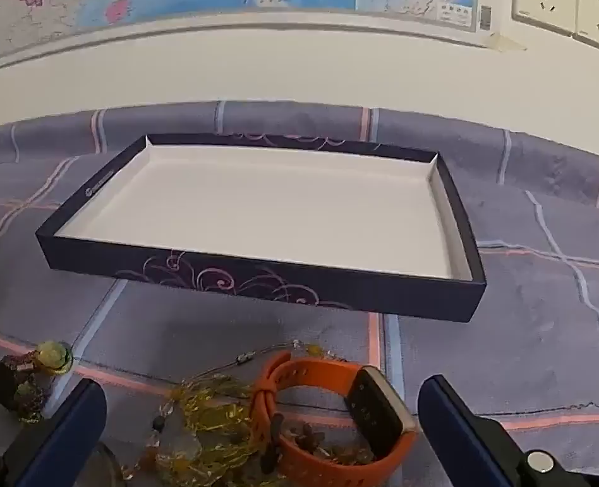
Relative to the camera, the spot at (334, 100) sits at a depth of 426 millimetres.
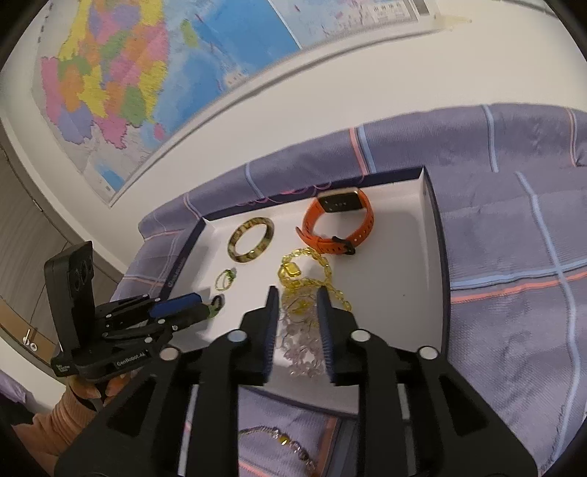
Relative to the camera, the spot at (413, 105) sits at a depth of 201 millimetres.
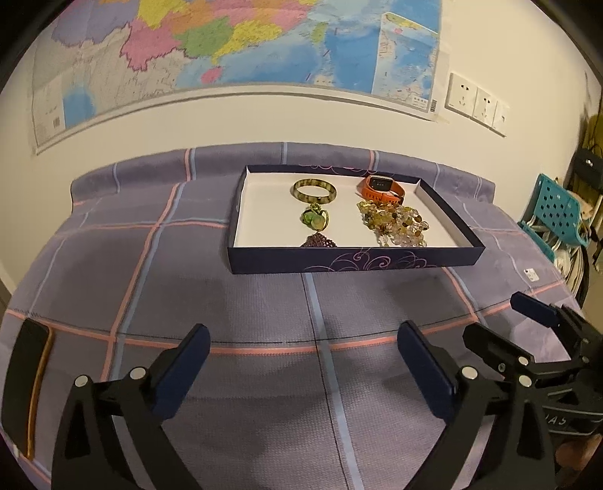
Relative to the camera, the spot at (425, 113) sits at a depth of 353 millimetres.
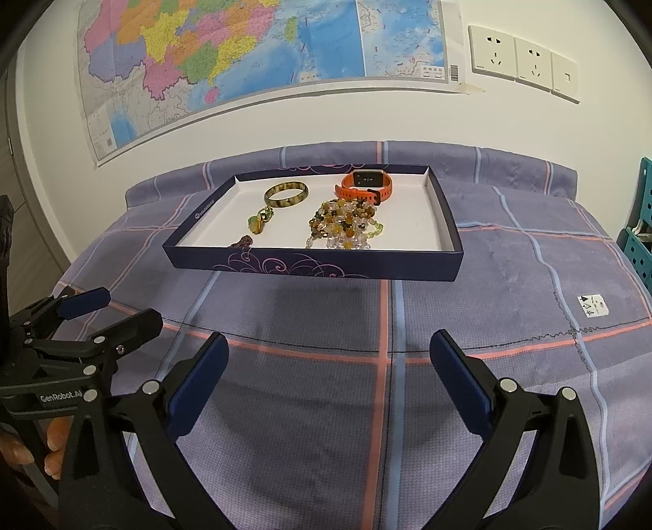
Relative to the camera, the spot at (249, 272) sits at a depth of 231 millimetres.
